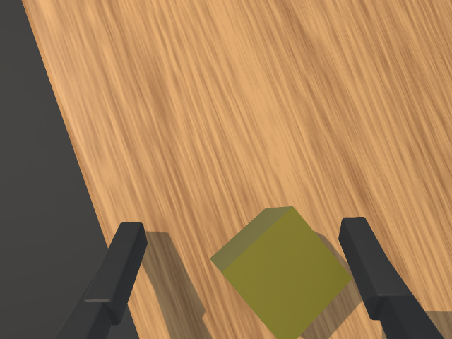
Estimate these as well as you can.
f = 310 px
Looking down the gripper's axis, the fingertips are behind point [347, 67] by 7.0 cm.
Before approaching point [347, 67], the arm must first move 5.3 cm right and 4.4 cm up.
The straight-line distance between the gripper tips and the block is 2.2 cm.
The forward distance from the fingertips along the gripper's pointing direction to point [361, 159] is 4.2 cm.
Relative to the end effector, point [361, 159] falls on the right.
In the end effector's own frame, reaching point [429, 126] takes a move of 9.7 cm right, 1.7 cm up and 6.0 cm forward.
Looking through the wrist camera, the vertical separation between the gripper's forward line and point [361, 159] is 0.7 cm up.
